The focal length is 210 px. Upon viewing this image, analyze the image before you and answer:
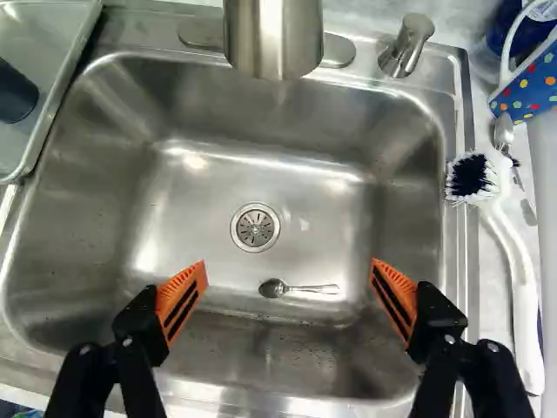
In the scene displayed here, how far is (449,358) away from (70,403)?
0.532 feet

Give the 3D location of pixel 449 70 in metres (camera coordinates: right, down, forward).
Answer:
(0.251, -0.226, 0.313)

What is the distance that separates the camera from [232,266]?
43.9 centimetres

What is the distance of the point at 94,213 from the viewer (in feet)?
1.147

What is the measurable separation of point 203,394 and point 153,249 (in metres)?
0.308

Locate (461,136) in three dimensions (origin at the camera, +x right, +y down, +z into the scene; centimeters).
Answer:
(24.7, -11.4, 29.0)

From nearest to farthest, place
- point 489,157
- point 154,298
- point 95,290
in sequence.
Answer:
point 154,298 < point 489,157 < point 95,290

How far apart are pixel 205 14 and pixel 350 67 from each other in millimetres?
235

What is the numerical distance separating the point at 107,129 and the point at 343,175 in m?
0.460

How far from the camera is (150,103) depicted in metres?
0.377

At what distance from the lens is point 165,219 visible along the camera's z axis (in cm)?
45.0

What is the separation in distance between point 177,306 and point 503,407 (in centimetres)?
16.7

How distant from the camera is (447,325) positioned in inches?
4.16

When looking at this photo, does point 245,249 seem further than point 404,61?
Yes

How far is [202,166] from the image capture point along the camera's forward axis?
1.555 feet

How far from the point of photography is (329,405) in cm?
22.5

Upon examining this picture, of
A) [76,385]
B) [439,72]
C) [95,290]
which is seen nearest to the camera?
[76,385]

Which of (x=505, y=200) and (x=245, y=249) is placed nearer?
(x=505, y=200)

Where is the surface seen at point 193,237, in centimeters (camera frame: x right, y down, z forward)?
(-20.0, 4.4, 44.7)

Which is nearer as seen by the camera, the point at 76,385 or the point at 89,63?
the point at 76,385

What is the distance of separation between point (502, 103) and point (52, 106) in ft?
1.982

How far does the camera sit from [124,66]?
1.014 ft

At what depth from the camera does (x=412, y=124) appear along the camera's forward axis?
0.324 m
